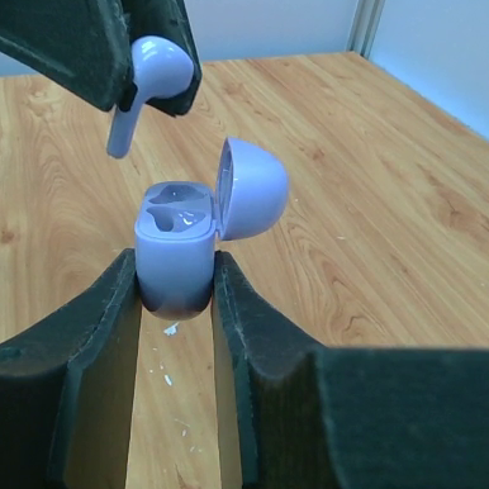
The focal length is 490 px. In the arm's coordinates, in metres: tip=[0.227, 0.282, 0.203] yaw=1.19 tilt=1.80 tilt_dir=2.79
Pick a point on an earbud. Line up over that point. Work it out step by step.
Earbud: at (161, 65)
Going straight down, the gripper lands at: (177, 262)
Error right in the picture ≈ -0.008 m
Error up in the picture ≈ 0.002 m
Picture right, in the arm's axes = (cos(yaw), sin(yaw)) = (cos(1.19), sin(1.19)) = (0.372, 0.928)
Picture up, in the arm's axes = (-sin(yaw), cos(yaw)) = (-0.928, 0.372)
Move = error right × picture right + error up × picture up = -0.008 × (0.372, 0.928) + 0.002 × (-0.928, 0.372) = (-0.005, -0.007) m
Target = tip + move = (0.227, 0.282) + (-0.005, -0.007) = (0.222, 0.275) m
Length of the move = √((-0.005)² + (-0.007)²) = 0.009 m
Lined up before the move (within 0.02 m)? 0.009 < 0.02, so yes
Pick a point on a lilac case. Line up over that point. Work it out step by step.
Lilac case: at (181, 219)
Going straight down, the gripper lands at: (177, 262)
Error right in the picture ≈ -0.001 m
Error up in the picture ≈ -0.007 m, ignoring height (the point only appears above the landing spot because of the viewpoint)
Picture right, in the arm's axes = (cos(yaw), sin(yaw)) = (cos(1.19), sin(1.19)) = (0.372, 0.928)
Picture up, in the arm's axes = (-sin(yaw), cos(yaw)) = (-0.928, 0.372)
Move = error right × picture right + error up × picture up = -0.001 × (0.372, 0.928) + (-0.007) × (-0.928, 0.372) = (0.006, -0.004) m
Target = tip + move = (0.227, 0.282) + (0.006, -0.004) = (0.233, 0.278) m
Length of the move = √(0.006² + (-0.004)²) = 0.007 m
Lined up before the move (within 0.02 m)? 0.007 < 0.02, so yes
